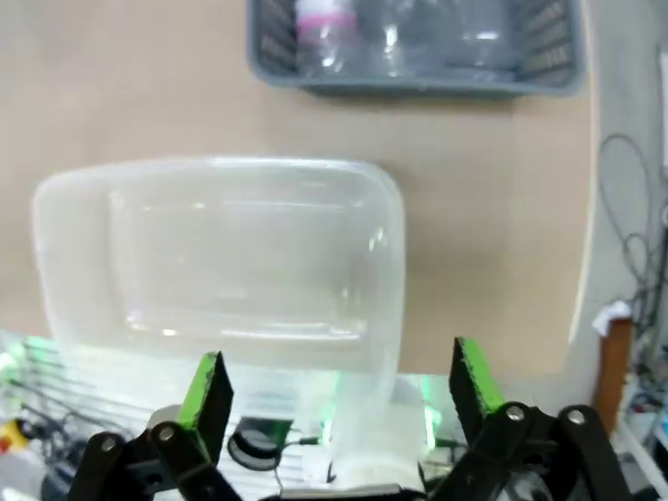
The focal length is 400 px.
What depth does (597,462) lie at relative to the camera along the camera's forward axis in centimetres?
7.1

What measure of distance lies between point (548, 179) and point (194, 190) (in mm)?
338

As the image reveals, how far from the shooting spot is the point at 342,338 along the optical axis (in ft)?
1.304

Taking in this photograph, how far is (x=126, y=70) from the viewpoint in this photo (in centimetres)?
35.7

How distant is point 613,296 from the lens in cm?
116.7

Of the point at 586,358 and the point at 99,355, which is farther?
the point at 586,358

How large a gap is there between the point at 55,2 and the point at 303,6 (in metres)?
0.331

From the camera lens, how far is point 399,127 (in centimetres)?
34.9

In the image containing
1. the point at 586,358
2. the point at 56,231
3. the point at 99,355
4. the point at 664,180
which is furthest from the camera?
the point at 586,358

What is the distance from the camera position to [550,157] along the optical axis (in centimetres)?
34.0

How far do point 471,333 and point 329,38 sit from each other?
1.005 ft

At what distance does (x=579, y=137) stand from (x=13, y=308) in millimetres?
728

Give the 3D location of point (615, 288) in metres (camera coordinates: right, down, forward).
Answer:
(0.970, 0.125, 1.160)

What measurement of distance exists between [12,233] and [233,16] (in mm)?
394

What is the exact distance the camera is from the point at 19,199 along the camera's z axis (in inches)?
15.90

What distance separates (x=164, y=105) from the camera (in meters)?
0.362

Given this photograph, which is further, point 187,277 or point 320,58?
point 187,277

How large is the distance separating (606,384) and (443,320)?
4.389 ft

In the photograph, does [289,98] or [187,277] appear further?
[187,277]

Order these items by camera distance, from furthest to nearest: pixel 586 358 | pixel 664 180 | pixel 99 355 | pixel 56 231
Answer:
pixel 586 358, pixel 664 180, pixel 99 355, pixel 56 231

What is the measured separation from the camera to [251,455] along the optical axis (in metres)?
0.533

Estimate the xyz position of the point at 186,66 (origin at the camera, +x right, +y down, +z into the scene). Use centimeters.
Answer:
(-14.3, -18.1, 35.2)

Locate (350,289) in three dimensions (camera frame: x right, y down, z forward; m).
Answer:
(0.016, 0.037, 0.386)
